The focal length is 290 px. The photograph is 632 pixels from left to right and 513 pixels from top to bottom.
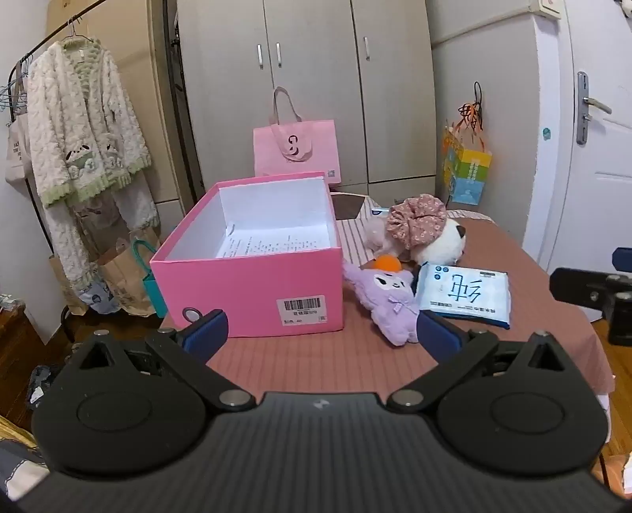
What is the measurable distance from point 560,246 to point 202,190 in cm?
144.3

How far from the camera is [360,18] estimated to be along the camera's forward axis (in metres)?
0.945

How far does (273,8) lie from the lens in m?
0.882

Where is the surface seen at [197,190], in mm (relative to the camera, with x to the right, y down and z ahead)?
(-552, -246, 1251)

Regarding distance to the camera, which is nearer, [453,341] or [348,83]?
[453,341]

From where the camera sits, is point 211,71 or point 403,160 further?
point 403,160

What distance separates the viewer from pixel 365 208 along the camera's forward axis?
2.365ft

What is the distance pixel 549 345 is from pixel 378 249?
0.394 meters

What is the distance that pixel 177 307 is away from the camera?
0.306 m

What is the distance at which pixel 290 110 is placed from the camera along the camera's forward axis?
1.097 m

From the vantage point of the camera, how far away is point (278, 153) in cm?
106.9

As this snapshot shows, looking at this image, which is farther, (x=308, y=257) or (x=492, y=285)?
(x=492, y=285)

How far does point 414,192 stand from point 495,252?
0.957m

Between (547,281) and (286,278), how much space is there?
40.3 centimetres

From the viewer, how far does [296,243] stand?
0.509m

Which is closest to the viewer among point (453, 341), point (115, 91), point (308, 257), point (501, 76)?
point (453, 341)

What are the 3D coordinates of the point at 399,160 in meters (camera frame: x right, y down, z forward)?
(0.365, -0.380, 1.265)

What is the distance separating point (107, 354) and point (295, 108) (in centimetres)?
117.6

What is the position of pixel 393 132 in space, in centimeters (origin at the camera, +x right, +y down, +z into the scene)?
(32.8, -48.9, 120.1)

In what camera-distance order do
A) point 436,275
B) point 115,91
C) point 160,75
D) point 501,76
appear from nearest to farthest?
point 436,275
point 501,76
point 115,91
point 160,75

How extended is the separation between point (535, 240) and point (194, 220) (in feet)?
3.023

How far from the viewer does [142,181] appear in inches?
46.36

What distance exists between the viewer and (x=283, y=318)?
0.314m
